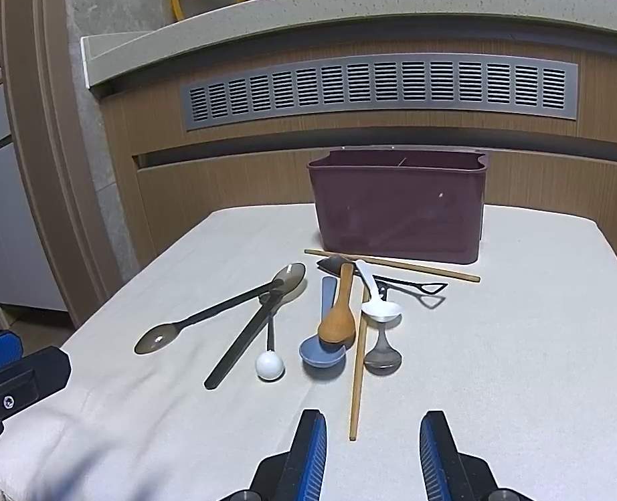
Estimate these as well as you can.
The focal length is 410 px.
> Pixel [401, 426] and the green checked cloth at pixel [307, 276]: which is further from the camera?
Not found.
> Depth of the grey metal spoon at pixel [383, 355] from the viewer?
30 cm.
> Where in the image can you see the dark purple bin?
[398, 211]
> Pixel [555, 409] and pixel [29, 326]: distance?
197 cm.
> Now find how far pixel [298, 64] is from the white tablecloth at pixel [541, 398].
53 cm.
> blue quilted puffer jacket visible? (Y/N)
N.
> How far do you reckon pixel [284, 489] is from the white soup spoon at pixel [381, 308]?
28 cm.
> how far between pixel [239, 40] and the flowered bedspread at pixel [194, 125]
Not in frame.
